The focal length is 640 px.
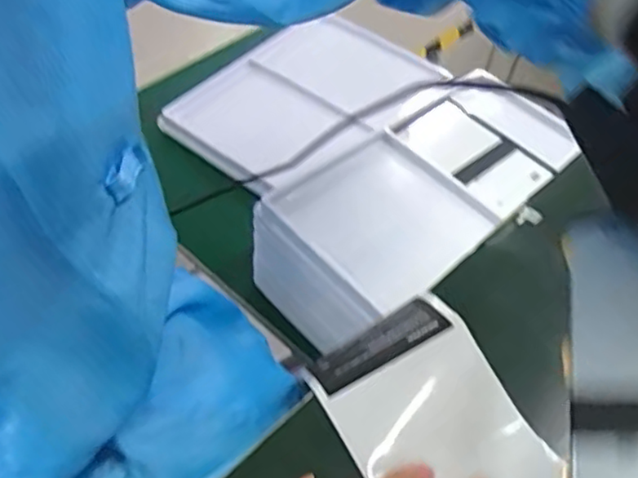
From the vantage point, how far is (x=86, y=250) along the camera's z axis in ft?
0.990

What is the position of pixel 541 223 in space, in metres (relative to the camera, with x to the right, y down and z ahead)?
(0.147, -0.010, 0.426)

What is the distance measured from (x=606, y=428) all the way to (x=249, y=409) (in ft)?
0.883

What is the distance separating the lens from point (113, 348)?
13.19 inches

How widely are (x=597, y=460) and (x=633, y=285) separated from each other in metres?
0.070

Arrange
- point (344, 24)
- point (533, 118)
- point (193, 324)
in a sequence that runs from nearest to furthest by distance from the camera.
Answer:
point (193, 324) < point (533, 118) < point (344, 24)

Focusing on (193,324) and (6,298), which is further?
(193,324)

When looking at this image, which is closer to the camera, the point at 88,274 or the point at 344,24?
the point at 88,274

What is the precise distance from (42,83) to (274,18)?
12.3 centimetres

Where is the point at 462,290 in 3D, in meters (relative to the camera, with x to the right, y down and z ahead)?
(0.089, 0.032, 0.398)

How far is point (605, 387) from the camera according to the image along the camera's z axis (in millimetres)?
222

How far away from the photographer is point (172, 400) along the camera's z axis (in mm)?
410

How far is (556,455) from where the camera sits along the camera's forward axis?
32.3 centimetres

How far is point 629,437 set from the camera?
205 millimetres

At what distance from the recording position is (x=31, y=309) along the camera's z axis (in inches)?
12.09

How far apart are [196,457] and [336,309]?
0.628ft

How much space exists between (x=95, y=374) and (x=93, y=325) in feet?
0.095

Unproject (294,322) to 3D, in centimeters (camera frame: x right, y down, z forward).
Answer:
(-2.5, 8.3, 63.5)

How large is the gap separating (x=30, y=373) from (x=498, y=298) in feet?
0.867

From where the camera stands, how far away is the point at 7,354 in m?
0.308

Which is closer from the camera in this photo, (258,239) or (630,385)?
(630,385)

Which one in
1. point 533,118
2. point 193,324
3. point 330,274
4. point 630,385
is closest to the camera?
point 630,385

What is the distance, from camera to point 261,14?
0.324m
